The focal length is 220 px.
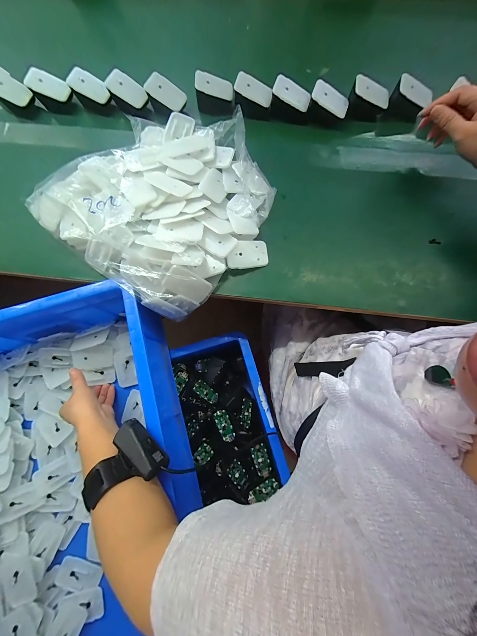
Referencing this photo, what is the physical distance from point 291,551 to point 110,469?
22.2cm

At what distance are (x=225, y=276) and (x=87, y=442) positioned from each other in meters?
0.30

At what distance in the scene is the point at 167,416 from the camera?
40.5cm

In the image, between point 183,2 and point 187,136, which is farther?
point 183,2

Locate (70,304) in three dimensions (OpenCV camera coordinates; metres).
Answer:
(-0.265, -0.021, 0.354)

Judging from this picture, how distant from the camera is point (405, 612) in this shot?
0.09m

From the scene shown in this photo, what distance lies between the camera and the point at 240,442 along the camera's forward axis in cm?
47.9

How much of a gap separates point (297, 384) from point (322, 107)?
48.2cm

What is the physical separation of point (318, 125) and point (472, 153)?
238 millimetres

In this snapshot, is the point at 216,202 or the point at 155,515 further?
the point at 216,202

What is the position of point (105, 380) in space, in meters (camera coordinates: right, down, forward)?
(-0.259, 0.121, 0.437)

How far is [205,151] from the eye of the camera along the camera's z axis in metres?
0.38

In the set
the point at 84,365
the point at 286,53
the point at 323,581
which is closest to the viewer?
the point at 323,581

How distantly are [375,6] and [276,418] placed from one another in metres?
0.84

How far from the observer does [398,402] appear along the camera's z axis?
16.8 cm

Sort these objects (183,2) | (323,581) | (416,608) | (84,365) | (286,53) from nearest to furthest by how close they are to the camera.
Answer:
1. (416,608)
2. (323,581)
3. (84,365)
4. (183,2)
5. (286,53)

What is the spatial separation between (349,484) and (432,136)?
0.48 metres

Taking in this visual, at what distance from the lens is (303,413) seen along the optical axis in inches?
14.82

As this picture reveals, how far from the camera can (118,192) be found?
0.36m

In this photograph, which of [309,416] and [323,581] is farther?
[309,416]

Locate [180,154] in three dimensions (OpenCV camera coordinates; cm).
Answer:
(-9.7, -27.2, 37.3)

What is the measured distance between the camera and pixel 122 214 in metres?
0.33

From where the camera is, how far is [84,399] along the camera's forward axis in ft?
1.08
